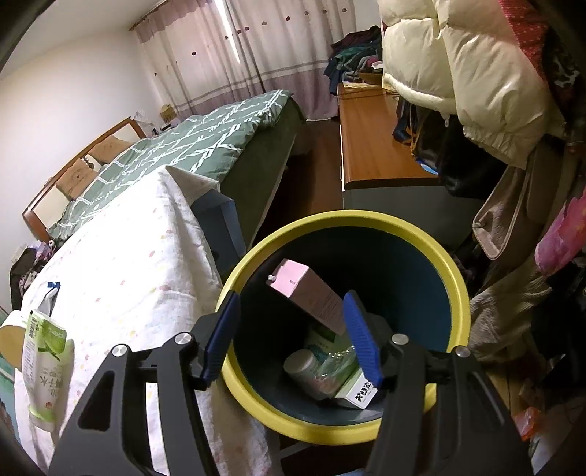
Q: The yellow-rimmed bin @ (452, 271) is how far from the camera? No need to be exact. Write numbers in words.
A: seventeen centimetres
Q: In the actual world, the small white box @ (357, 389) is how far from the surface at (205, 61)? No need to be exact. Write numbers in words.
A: three hundred forty-one centimetres
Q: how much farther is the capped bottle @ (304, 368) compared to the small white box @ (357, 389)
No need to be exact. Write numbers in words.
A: five centimetres
